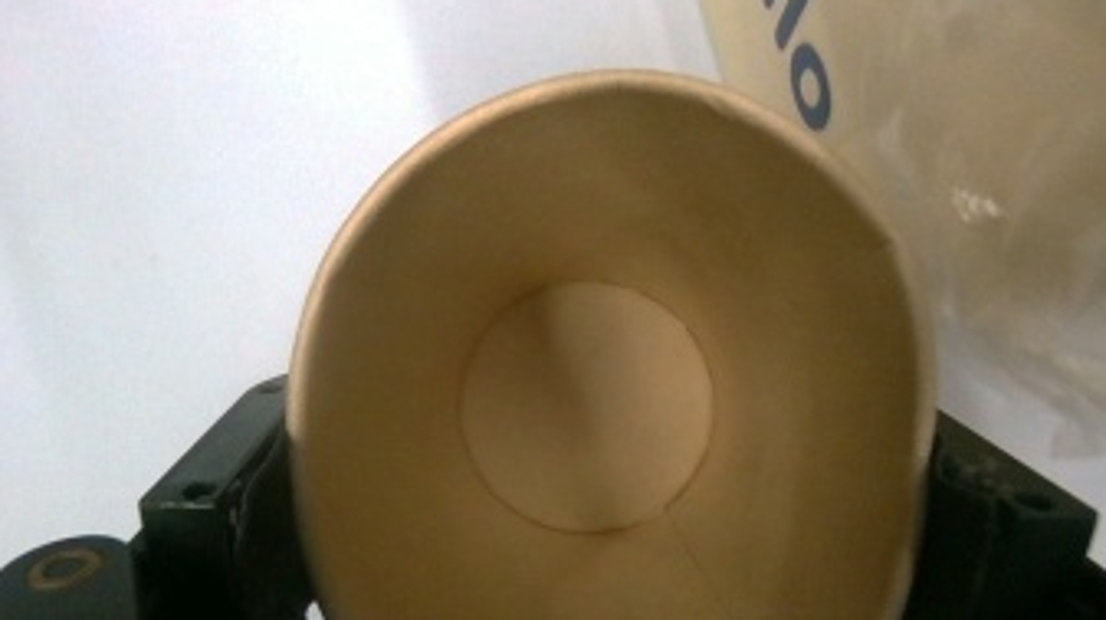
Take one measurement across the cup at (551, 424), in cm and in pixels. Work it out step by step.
Physical size: about 6.6 cm
Edge pixels: (290, 424), (930, 424)
Size in the image = 930 - 290 = 640 px
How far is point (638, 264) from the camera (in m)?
0.124
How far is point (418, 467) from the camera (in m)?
0.108
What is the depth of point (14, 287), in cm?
18.6
